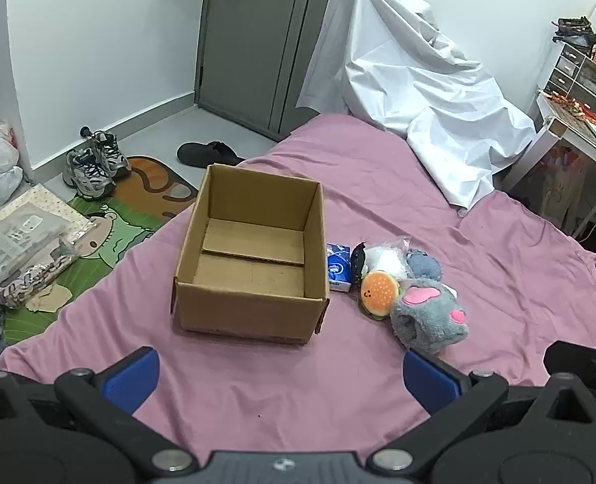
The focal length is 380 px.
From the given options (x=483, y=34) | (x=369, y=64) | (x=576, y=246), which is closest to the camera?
(x=576, y=246)

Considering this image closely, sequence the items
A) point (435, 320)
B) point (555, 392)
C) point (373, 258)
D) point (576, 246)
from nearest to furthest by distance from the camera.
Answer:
point (555, 392) → point (435, 320) → point (373, 258) → point (576, 246)

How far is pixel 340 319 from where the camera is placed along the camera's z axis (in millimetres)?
451

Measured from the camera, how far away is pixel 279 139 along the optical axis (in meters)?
1.581

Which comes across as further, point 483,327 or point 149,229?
point 149,229

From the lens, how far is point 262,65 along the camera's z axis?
1425 mm

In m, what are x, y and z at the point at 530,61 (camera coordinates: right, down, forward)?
(0.726, -0.568, 0.908)

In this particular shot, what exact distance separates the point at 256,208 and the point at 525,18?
3.448 feet

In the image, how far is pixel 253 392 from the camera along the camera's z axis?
1.180 ft

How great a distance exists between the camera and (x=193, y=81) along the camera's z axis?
160.7 cm

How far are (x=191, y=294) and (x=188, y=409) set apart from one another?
116 millimetres

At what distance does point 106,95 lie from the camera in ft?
3.983

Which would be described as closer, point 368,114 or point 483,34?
point 368,114

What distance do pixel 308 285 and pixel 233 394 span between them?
0.508 feet

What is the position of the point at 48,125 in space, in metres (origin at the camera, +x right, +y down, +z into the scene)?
(-0.850, -0.416, 1.041)

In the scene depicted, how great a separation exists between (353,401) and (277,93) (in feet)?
4.438

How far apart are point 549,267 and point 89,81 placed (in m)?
1.457

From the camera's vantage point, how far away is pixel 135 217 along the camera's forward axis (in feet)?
3.576

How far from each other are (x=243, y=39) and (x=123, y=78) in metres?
0.514

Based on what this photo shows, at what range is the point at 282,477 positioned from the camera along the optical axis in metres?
0.053

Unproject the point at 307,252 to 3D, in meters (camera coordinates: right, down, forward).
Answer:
(0.013, 0.013, 0.483)

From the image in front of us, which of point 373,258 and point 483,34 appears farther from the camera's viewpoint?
point 483,34

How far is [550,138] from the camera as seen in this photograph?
2.194 ft
